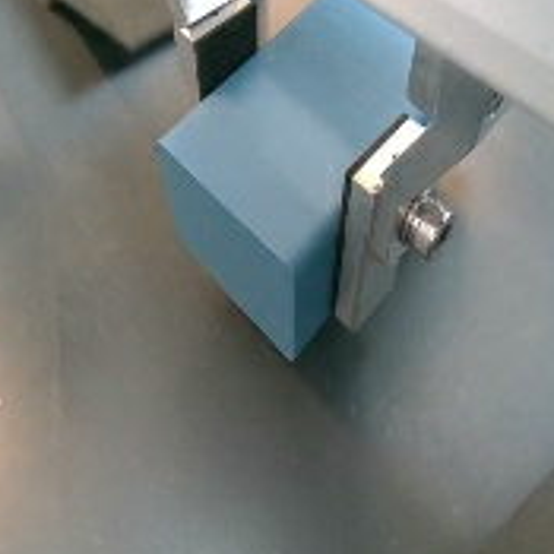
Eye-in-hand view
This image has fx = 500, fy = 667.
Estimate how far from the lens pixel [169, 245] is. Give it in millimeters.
180 mm
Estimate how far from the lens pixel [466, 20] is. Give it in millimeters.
72 mm
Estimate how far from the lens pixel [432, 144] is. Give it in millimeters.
112 mm
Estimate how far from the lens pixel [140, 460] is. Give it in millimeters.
141 mm
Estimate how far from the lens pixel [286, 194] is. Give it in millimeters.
122 mm
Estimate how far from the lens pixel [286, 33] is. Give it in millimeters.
150 mm
